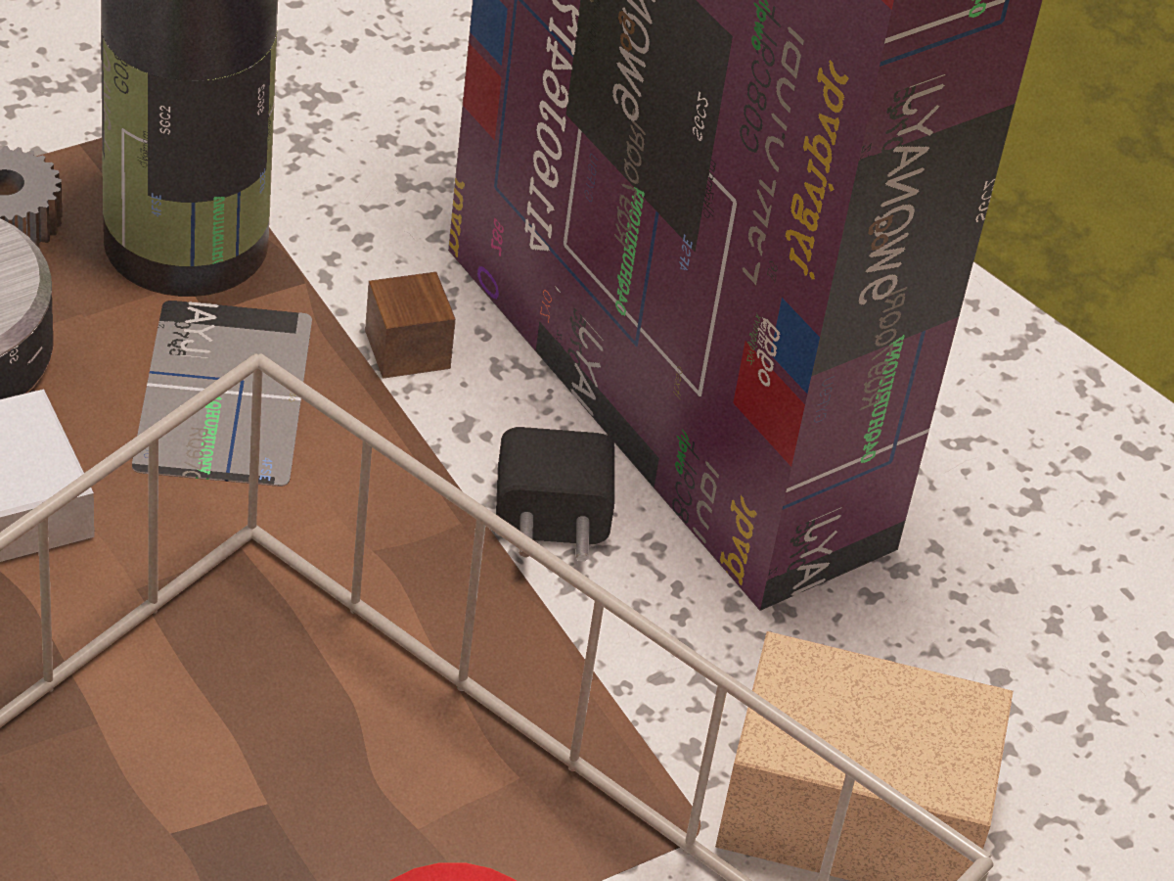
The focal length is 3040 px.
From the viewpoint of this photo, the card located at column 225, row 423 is 42 inches away.
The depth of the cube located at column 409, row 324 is 42 inches.
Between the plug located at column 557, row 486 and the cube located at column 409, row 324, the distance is 4 inches.
